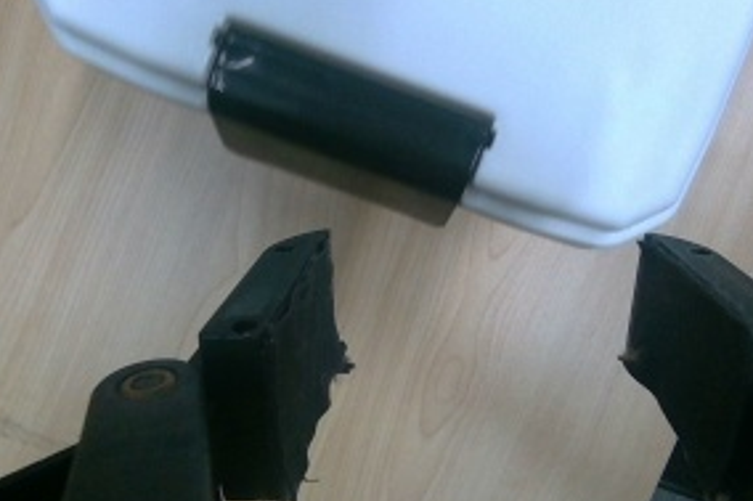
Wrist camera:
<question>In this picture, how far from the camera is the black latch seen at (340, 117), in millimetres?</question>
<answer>138 millimetres</answer>
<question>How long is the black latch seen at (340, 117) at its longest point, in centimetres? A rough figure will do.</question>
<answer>7 centimetres</answer>
